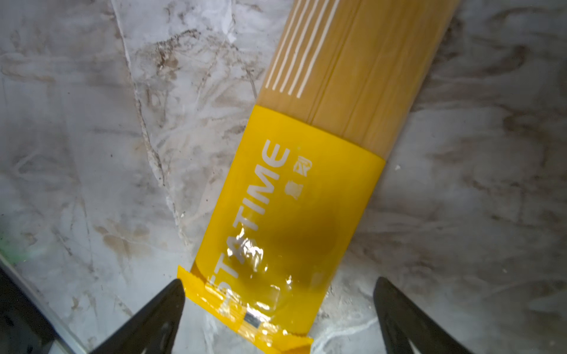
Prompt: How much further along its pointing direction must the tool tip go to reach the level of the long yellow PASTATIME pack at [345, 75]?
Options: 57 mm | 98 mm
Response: 57 mm

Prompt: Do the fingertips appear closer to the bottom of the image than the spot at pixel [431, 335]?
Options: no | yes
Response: no

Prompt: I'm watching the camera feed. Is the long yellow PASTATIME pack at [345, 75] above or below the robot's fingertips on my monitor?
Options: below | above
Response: above

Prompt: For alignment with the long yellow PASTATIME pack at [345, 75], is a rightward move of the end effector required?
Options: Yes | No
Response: Yes

